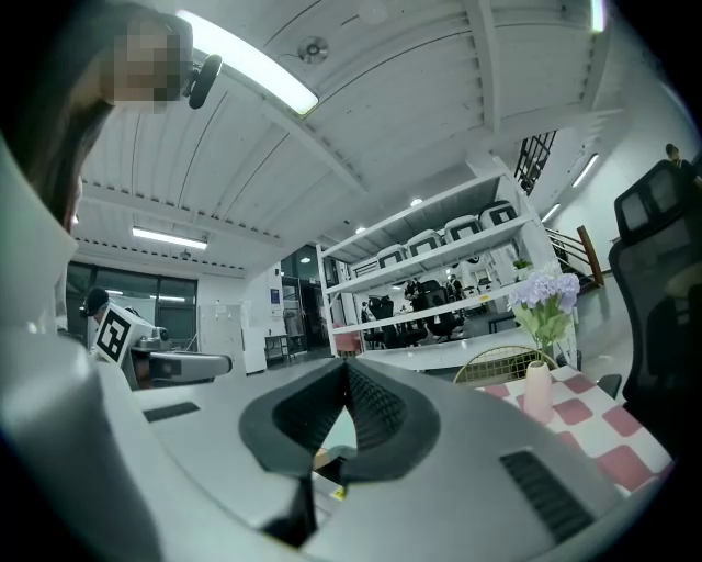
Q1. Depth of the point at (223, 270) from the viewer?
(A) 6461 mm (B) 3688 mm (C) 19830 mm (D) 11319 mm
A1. (B) 3688 mm

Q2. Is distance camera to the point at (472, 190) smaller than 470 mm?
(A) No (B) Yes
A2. (A) No

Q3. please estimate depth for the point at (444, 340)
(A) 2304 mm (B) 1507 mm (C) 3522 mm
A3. (A) 2304 mm

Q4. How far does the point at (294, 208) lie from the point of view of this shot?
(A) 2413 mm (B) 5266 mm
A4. (A) 2413 mm

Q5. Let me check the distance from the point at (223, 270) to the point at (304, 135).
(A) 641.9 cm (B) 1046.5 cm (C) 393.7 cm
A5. (C) 393.7 cm

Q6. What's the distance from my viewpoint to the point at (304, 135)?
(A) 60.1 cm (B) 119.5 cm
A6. (B) 119.5 cm

